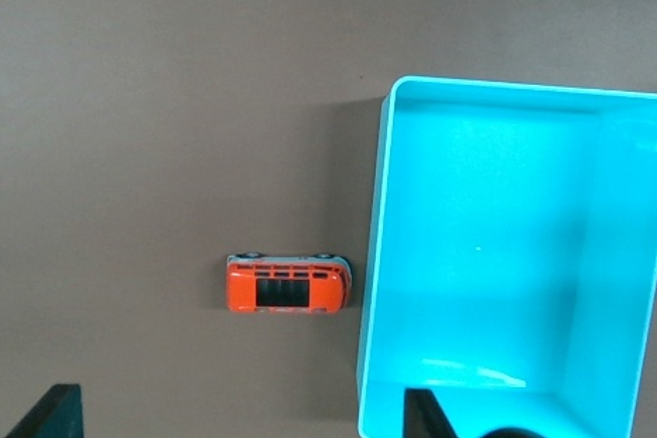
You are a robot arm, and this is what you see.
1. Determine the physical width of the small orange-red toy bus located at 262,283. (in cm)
5.0 cm
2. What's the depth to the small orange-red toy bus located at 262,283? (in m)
0.509 m
